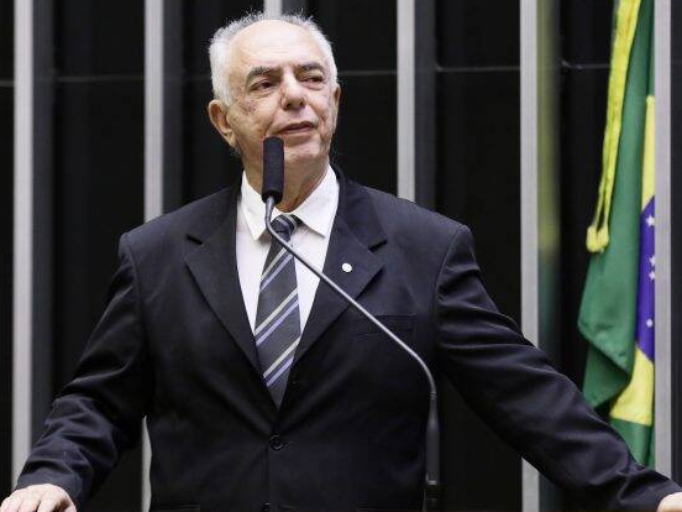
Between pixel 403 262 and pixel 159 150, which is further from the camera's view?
pixel 159 150

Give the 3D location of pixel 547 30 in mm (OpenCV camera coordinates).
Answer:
(749, -816, 11050)

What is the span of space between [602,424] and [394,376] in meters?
0.47

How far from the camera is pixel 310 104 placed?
5.70 m

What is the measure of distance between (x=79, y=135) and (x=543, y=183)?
1.92 metres

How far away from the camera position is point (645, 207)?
35.1 ft

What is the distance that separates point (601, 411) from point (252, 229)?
5.18 m

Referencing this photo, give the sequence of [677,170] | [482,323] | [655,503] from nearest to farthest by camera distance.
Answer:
[655,503]
[482,323]
[677,170]

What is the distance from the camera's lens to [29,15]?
1156 cm

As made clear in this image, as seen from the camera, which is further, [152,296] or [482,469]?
[482,469]

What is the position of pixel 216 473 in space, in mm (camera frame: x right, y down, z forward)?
(-220, 384, 5397)

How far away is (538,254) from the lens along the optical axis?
10848 mm

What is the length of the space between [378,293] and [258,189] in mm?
411

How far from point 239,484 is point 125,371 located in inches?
14.9

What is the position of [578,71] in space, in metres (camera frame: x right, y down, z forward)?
(0.86, -0.67, 11.09)

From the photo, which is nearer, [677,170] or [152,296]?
[152,296]

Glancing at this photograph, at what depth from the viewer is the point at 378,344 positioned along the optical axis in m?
5.47

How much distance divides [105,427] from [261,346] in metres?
0.31

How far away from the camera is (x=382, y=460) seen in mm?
5408

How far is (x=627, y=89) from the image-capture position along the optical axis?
426 inches

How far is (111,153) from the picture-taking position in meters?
11.7

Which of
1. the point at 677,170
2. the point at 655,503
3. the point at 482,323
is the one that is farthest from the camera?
the point at 677,170

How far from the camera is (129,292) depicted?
5.75 metres
